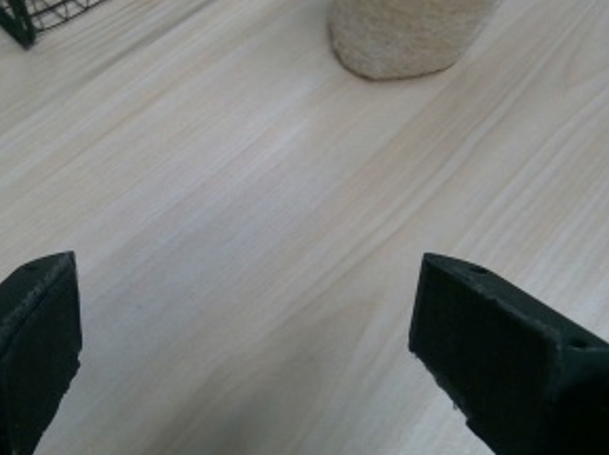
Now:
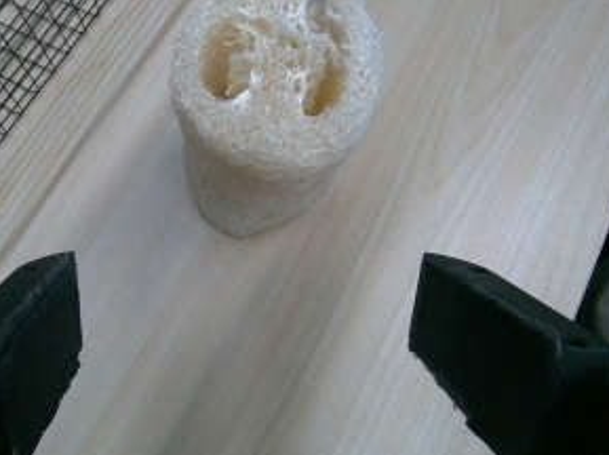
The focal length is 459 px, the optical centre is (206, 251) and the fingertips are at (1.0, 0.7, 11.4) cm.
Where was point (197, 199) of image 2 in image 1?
[333, 40]
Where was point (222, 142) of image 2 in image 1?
out of view
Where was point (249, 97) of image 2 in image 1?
out of view
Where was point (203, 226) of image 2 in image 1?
[335, 65]
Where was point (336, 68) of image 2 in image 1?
out of view
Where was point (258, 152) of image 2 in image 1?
out of view
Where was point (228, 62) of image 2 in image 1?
out of view
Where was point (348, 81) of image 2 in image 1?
out of view
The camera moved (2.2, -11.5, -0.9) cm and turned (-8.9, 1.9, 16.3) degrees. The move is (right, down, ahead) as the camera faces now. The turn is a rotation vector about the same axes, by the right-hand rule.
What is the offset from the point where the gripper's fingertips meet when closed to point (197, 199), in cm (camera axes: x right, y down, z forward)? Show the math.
In image 1: (333, 40)
Lens distortion: small
With the camera's turn undone = (333, 40) rotated by (8.9, -1.9, -16.3) degrees = (248, -80)
Shift in y = -80 − 199 = -279 px
Pixels from centre = -80 − 251 = -331 px
Depth = (focal length × move down − pixels from centre × move ahead) / shift = (459 × (-11.5) − (-331) × (-0.9)) / (-279) = (-5278.5 − 297.9) / (-279) = -5576.4 / (-279) = 20.0 cm
Right of the camera = (x − centre x) × depth / focal length = (197 − 206) × 20.0 / 459 = -0.4 cm
Down from the camera = (y − centre y) × depth / focal length = (199 − 251) × 20.0 / 459 = -2.3 cm
Offset = (right, down, depth) − fingertips = (-0.4, -2.3, 20.0) − (1.0, 0.7, 11.4) = (-1.4, -3.0, 8.6) cm
Between the fingers? no
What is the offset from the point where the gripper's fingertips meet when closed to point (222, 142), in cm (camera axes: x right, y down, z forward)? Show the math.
In image 1: out of view, so can't triangulate
Depth by eye ≈ 13.2 cm
Right of the camera = (x − centre x) × depth / focal length = (222 − 206) × 13.2 / 459 = 0.5 cm
Down from the camera = (y − centre y) × depth / focal length = (142 − 251) × 13.2 / 459 = -3.1 cm
Offset = (right, down, depth) − fingertips = (0.5, -3.1, 13.2) − (1.0, 0.7, 11.4) = (-0.5, -3.8, 1.8) cm
Between the fingers? no
